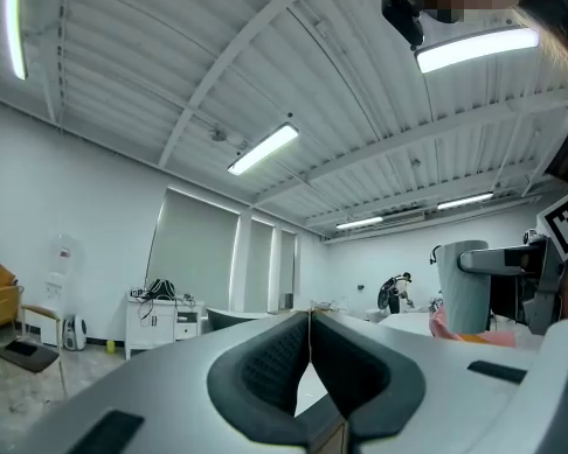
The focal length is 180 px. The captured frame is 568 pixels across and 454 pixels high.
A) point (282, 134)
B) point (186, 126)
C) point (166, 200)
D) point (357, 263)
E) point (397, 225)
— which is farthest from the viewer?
point (357, 263)

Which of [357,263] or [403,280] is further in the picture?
[357,263]

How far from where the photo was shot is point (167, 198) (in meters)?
3.206

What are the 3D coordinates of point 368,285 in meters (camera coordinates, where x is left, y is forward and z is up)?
(-2.640, 5.015, -1.876)

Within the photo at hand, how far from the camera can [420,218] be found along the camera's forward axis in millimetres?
3976

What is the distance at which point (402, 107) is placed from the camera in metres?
1.650

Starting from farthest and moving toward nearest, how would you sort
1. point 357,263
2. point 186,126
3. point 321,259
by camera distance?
point 321,259, point 357,263, point 186,126

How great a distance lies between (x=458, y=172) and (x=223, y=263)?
5426 mm

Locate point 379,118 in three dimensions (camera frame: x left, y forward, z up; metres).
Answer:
(-1.210, 1.886, 1.447)

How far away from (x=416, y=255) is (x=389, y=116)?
13.783 feet

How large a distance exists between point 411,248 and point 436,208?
4.540 ft

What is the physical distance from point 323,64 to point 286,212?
386.2cm

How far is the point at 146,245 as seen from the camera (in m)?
2.788

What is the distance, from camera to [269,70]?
4.945 ft

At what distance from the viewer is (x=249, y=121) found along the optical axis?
7.215 ft

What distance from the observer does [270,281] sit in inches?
184.36

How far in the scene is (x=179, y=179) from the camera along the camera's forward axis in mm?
3353

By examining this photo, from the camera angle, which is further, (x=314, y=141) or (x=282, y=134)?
(x=314, y=141)

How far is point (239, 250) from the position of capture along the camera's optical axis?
13.397ft

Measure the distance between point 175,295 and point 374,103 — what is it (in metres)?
3.858

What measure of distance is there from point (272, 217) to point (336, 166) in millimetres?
2735

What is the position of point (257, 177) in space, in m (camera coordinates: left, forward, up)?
(0.541, 3.518, 0.990)

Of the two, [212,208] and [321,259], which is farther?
[321,259]
